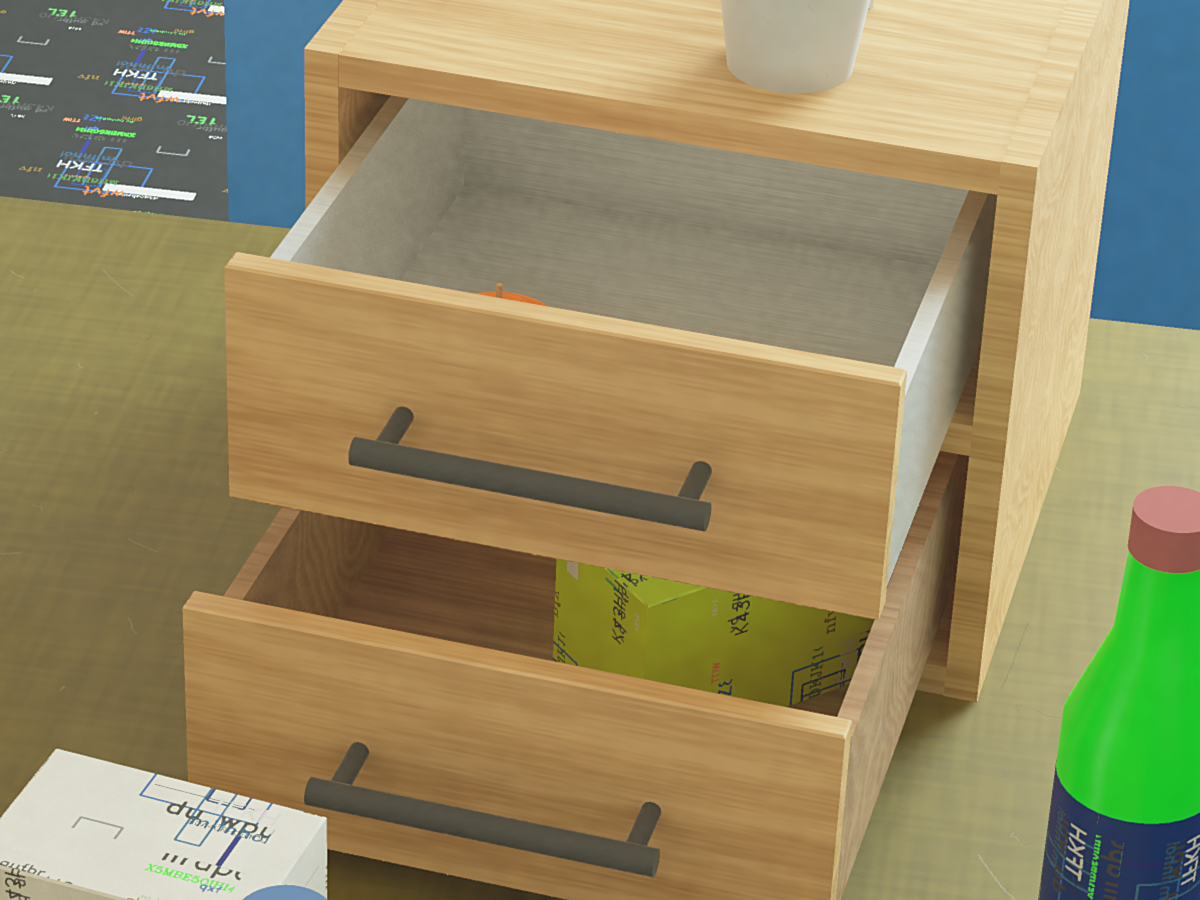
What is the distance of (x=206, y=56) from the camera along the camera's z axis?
3.41 meters

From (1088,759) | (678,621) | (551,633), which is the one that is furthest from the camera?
(551,633)

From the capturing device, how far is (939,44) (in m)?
1.51

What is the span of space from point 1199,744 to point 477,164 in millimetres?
489

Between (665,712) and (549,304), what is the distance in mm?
262

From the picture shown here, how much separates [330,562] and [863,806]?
0.848 feet

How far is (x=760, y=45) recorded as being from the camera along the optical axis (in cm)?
145.7

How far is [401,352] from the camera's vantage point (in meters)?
1.37

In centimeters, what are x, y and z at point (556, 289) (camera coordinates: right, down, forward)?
(-1.9, -6.9, 156.6)

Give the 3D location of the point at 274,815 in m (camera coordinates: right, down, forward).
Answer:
(-0.107, 0.120, 1.195)

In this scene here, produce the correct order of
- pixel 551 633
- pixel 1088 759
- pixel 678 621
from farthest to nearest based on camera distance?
1. pixel 551 633
2. pixel 678 621
3. pixel 1088 759

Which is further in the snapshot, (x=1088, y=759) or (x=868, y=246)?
(x=868, y=246)

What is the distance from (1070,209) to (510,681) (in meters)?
0.37

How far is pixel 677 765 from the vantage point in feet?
4.48

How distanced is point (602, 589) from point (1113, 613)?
10.66 inches

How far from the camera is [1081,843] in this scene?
1324 mm

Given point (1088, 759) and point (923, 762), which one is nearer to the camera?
point (1088, 759)

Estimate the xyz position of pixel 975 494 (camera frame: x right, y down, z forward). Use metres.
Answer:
(0.156, 0.018, 1.507)

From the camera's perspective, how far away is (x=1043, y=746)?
1.54 m

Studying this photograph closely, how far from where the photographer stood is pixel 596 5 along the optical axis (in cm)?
153.0

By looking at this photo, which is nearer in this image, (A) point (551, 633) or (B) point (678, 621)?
(B) point (678, 621)

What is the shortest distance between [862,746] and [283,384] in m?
0.26

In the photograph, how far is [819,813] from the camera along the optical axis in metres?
1.36
